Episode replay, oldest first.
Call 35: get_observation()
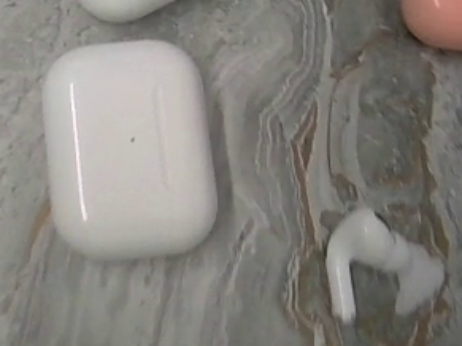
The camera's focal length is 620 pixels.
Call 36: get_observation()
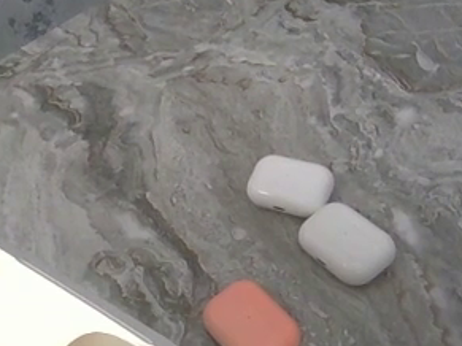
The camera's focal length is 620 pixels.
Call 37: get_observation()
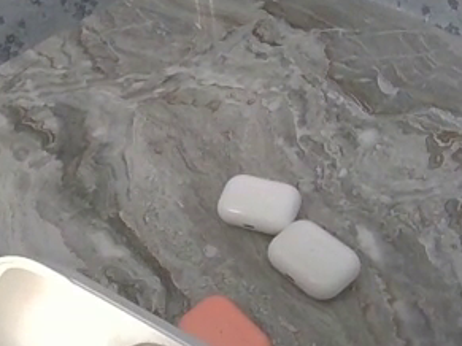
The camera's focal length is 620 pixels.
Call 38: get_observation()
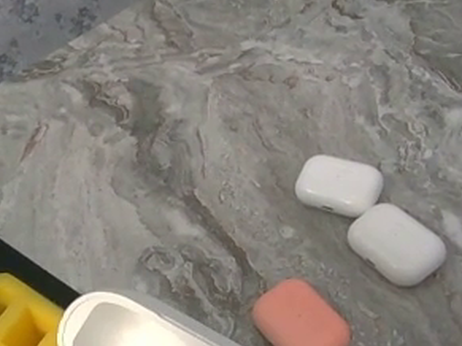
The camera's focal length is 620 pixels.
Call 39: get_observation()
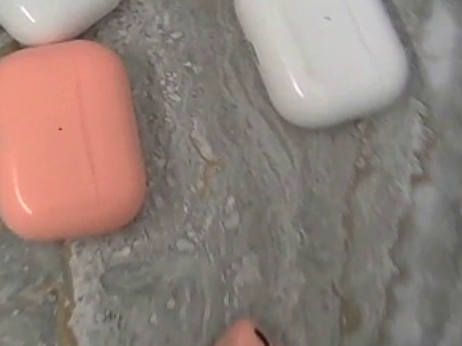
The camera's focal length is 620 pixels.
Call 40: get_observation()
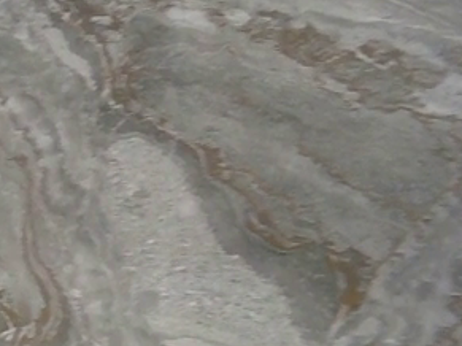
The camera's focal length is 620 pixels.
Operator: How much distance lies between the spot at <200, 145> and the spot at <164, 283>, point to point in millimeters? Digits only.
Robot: 84
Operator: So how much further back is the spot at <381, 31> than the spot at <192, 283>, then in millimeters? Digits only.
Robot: 58
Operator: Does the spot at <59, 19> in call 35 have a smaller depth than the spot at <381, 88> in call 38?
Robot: yes
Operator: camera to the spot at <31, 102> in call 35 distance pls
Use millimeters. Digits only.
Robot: 174
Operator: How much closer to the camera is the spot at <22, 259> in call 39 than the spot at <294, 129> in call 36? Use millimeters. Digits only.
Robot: 340
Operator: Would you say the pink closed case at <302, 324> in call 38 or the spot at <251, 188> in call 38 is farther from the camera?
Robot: spot at <251, 188> in call 38
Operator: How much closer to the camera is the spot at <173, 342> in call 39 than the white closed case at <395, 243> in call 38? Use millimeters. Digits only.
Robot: 241
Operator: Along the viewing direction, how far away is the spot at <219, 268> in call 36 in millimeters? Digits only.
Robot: 440
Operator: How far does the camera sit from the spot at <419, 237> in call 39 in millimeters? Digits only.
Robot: 207
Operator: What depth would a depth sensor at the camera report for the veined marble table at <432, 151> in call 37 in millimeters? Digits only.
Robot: 523
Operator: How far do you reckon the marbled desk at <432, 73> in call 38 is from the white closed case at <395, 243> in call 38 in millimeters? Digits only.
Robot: 197
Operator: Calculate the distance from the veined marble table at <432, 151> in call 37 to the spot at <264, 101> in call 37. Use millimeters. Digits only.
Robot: 153
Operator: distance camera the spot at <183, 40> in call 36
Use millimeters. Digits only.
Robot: 627
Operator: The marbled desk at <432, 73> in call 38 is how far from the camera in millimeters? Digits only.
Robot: 559
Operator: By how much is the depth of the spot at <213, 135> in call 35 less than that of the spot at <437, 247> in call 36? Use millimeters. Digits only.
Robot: 247
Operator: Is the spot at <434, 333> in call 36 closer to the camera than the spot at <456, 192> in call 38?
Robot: yes
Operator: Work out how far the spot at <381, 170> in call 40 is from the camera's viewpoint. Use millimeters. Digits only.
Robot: 337
